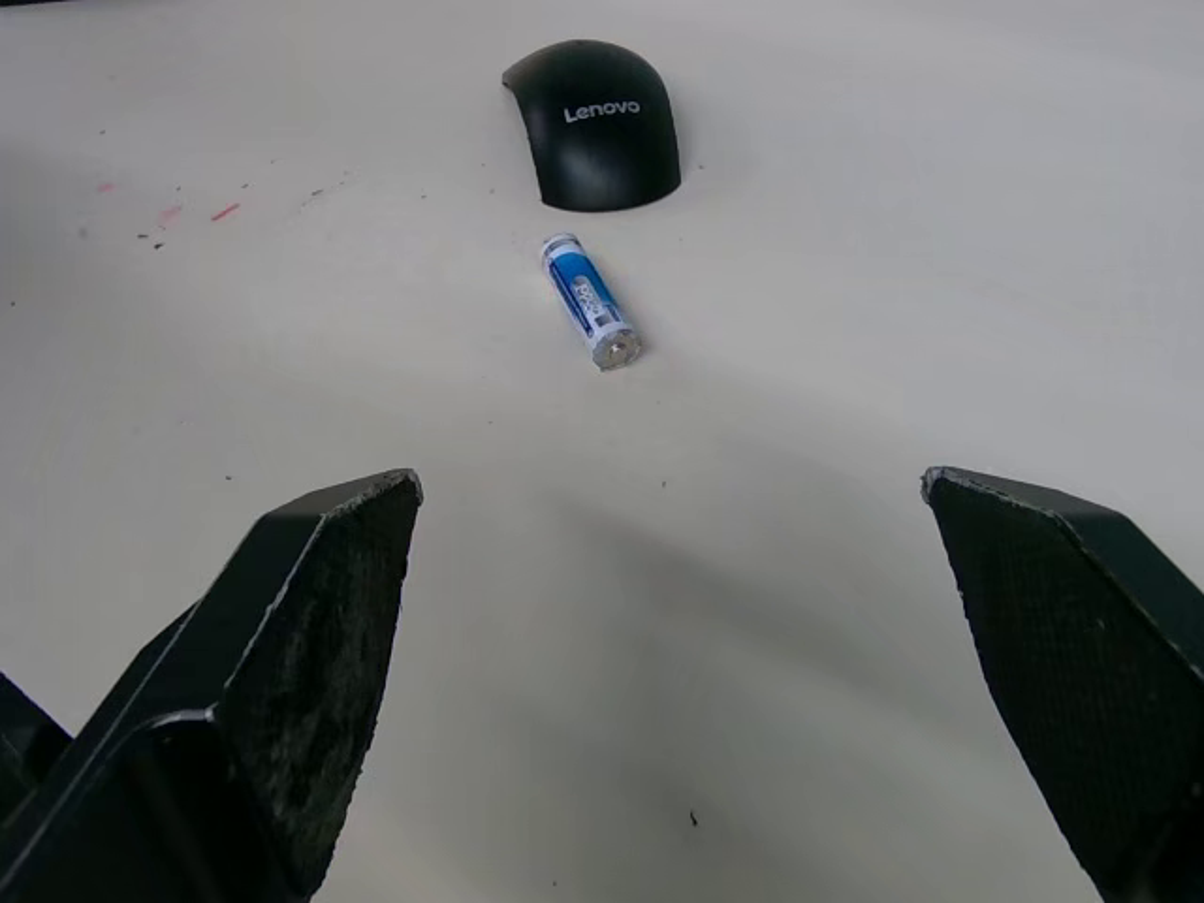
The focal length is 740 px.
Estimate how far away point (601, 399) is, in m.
0.198
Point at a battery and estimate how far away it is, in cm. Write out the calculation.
Position in the image: (589, 301)
Opposite edges: (569, 312), (611, 290)
Apparent size = sqrt((611 - 569)^2 + (312 - 290)^2) = 47 px
True size: about 1.4 cm
Distance = focal length * true size / apparent size = 740 * 1.4 / 47 = 22.0 cm
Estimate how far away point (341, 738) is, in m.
0.072
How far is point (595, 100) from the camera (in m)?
0.251
